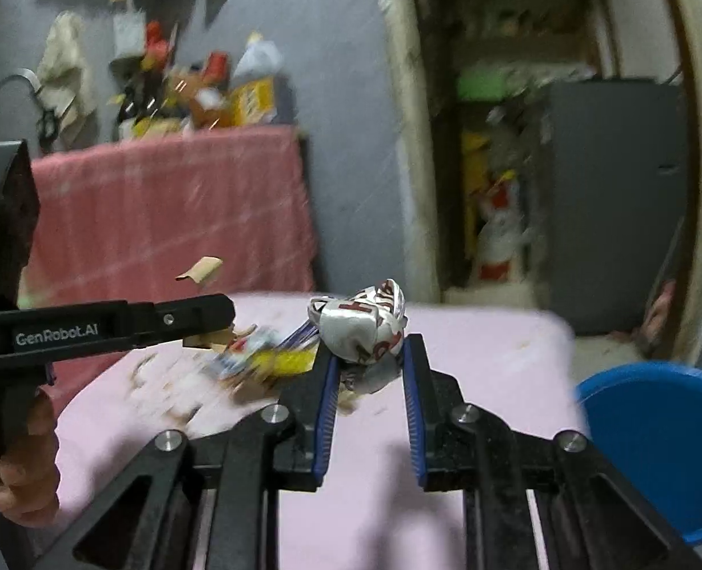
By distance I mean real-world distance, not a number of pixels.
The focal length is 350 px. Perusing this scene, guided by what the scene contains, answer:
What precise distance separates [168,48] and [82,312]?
108.6cm

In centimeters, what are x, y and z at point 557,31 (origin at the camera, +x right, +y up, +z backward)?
(110.3, 134.3, -126.6)

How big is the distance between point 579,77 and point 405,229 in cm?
154.9

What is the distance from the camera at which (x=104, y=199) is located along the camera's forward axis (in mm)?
329

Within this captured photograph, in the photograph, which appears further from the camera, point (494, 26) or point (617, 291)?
point (494, 26)

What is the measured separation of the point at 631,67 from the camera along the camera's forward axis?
94.6cm

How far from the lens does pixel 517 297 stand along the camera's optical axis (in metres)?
1.410

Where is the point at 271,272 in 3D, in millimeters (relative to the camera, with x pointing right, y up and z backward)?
(-148, 23, -646)

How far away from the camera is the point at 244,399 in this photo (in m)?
0.269

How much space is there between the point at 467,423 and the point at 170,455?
0.227 feet

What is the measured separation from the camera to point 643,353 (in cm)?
84.3

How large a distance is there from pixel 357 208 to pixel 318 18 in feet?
1.499

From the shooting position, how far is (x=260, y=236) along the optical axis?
2.001ft

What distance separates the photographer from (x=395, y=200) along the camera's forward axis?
73.0 centimetres

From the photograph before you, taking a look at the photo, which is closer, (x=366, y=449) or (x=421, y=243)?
(x=366, y=449)

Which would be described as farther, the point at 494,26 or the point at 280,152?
the point at 494,26

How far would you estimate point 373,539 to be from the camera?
0.146 m

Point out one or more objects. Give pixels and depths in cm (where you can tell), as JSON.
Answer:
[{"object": "doorway", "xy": [518, 125], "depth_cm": 135.2}, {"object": "blue bucket", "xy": [677, 445]}, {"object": "paper scrap", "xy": [201, 267]}]
